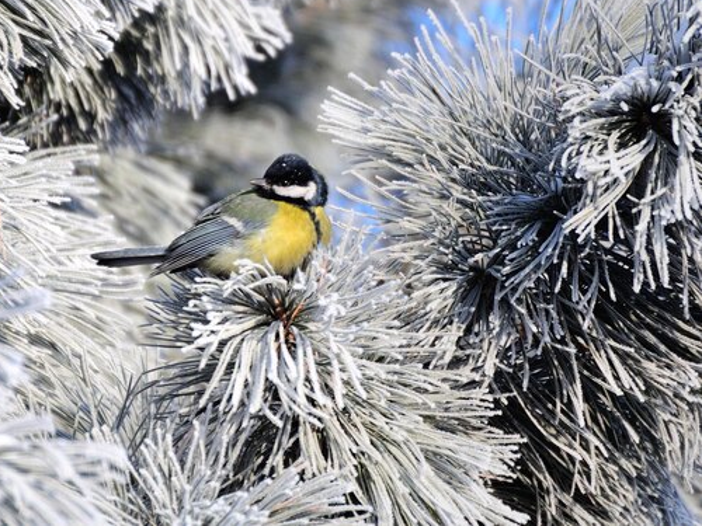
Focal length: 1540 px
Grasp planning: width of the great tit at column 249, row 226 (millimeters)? 49 millimeters or so.
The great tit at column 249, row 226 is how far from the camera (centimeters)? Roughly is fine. 82 centimeters, roughly.
